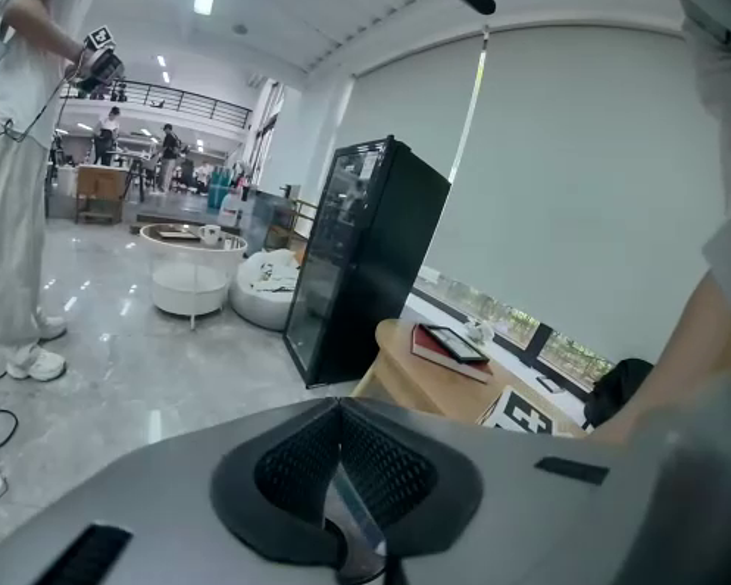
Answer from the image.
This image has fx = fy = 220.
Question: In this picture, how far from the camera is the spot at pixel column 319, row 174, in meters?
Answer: ~2.495 meters.

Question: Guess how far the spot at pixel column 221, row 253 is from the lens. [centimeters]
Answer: ~92.5 centimeters.

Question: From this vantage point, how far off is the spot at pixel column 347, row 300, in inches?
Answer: ~32.7 inches.

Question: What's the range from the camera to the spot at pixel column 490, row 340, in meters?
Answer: ~1.116 meters.

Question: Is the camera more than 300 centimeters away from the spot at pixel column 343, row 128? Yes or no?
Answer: No.

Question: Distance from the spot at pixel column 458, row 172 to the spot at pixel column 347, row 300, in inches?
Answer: ~45.1 inches.

